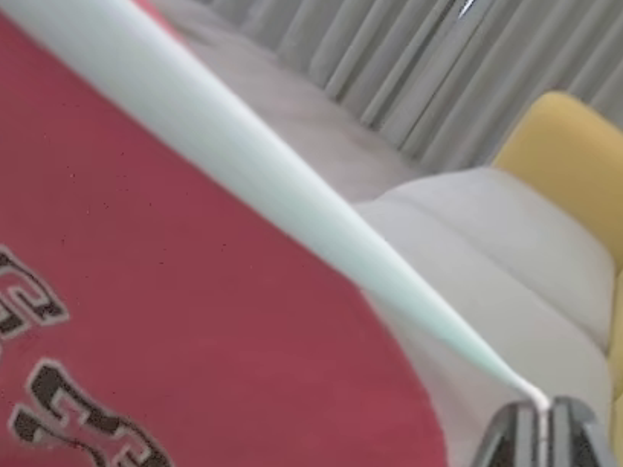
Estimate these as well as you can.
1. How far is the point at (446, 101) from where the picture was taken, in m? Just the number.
3.43
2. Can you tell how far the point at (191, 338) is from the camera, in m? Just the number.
0.14
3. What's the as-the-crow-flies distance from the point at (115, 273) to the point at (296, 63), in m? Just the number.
3.60
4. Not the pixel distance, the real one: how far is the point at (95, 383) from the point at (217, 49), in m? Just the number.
3.12
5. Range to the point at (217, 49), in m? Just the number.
3.19
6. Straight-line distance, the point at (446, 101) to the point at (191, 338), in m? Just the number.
3.40
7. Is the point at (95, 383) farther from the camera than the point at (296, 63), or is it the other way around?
point at (296, 63)
